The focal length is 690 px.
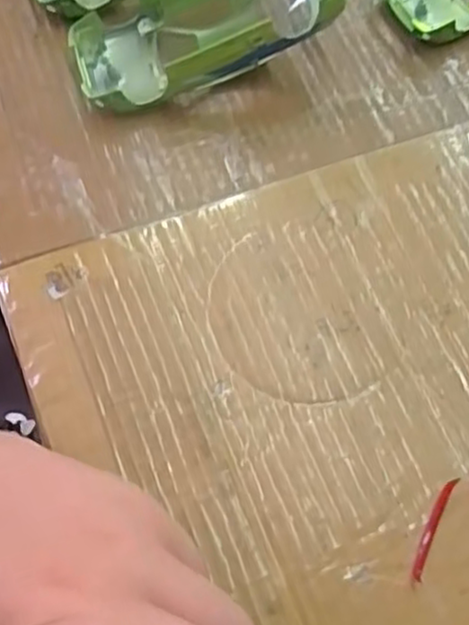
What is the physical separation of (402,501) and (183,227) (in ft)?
0.523

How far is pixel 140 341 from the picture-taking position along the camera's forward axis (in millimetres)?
307

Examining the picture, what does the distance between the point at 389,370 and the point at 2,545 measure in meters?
0.186

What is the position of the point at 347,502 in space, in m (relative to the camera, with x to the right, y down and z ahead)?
(0.046, 0.079, 0.281)

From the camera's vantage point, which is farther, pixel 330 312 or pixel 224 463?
pixel 330 312

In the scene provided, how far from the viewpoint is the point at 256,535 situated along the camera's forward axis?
0.273 metres

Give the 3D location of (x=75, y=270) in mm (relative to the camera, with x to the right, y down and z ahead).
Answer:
(-73, -18, 322)

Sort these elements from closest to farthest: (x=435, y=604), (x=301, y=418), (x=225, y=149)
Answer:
(x=435, y=604), (x=301, y=418), (x=225, y=149)

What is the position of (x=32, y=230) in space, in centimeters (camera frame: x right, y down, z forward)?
(-9.5, -3.8, 33.2)

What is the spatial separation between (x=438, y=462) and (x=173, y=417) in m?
0.113

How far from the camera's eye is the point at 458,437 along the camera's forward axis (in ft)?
0.973

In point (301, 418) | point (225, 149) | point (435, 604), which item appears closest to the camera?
point (435, 604)

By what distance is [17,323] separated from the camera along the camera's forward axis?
30.9 cm

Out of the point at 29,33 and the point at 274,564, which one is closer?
the point at 274,564

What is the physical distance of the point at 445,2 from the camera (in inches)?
15.81

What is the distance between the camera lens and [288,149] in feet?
1.175

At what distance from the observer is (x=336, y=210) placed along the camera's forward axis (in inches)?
13.51

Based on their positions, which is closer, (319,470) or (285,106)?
(319,470)

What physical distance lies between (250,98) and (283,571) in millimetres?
235

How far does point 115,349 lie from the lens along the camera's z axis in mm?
305

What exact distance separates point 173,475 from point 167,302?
8.0 cm

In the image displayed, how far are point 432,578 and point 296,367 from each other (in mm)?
103

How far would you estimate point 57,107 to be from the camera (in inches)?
14.32
